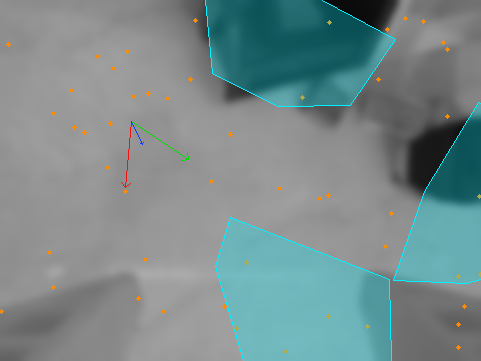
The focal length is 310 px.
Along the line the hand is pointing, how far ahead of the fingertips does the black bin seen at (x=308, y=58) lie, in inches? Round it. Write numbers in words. Seven inches.
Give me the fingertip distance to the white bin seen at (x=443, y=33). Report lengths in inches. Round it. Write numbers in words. Eleven inches.
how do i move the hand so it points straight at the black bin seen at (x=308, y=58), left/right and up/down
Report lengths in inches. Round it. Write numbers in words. Right: two inches, up: two inches.
